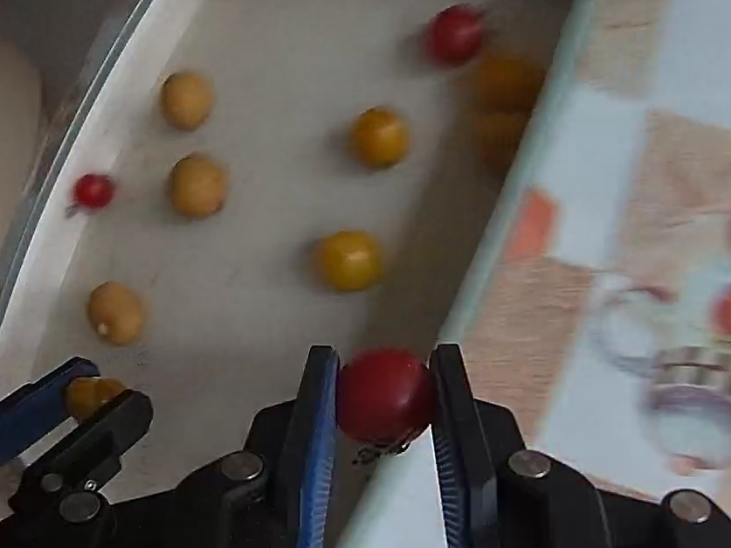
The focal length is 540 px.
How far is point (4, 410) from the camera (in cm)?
13.9
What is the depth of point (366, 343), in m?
0.18
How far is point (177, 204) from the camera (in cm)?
20.4
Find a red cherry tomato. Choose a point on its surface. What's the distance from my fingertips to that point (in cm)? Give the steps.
Where the fingertips would meet: at (384, 377), depth ≈ 12.9 cm
Red cherry tomato: at (454, 32), depth ≈ 18.4 cm
Forward = object depth - fingertip depth = 18.4 - 12.9 = 5.5 cm
Right of the fingertips ≈ 2.6 cm
Down from the fingertips ≈ -10.7 cm
Total distance = √(forward² + right² + down²) = √(5.5² + 2.6² + (-10.7)²) = 12.3 cm
